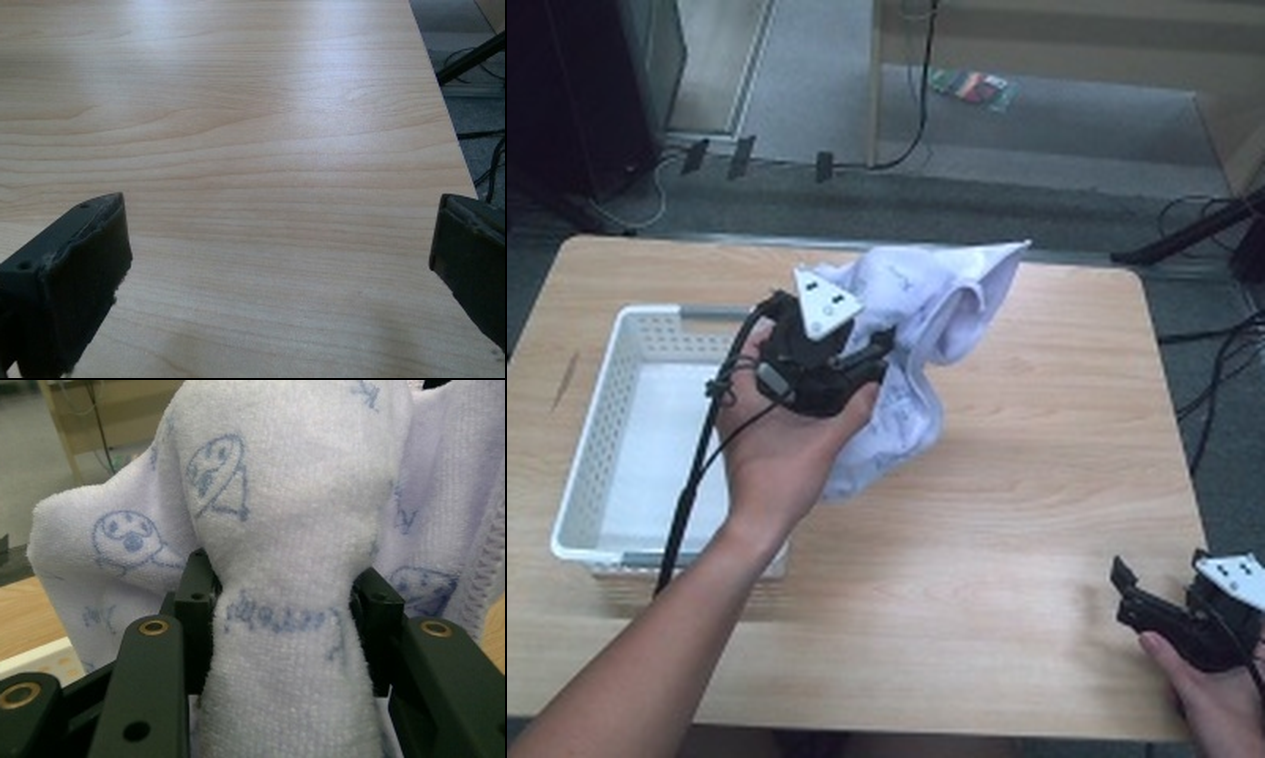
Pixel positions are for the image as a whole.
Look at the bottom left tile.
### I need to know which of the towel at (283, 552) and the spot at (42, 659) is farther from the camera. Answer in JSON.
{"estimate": "spot at (42, 659)"}

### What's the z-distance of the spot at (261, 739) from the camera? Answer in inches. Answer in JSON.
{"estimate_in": 2.8}

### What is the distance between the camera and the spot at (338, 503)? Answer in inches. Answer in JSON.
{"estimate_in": 3.1}

